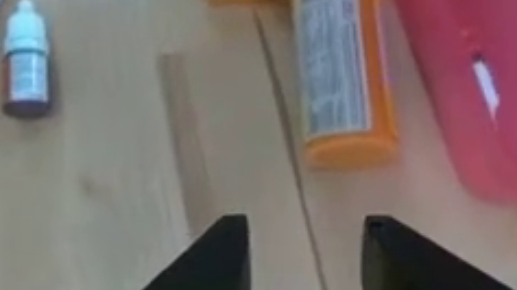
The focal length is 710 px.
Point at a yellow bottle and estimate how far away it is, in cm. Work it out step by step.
Location: (350, 112)
Opposite edges: (296, 29), (378, 20)
Span in the image = √((378 − 296)² + (29 − 20)²) = 82 px
Actual span ≈ 3.0 cm
Distance from the camera = focal length × actual span ÷ span in the image = 710 × 3.0 ÷ 82 = 26.0 cm
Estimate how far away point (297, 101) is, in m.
0.283
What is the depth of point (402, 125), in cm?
27.8
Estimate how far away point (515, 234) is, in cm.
26.3
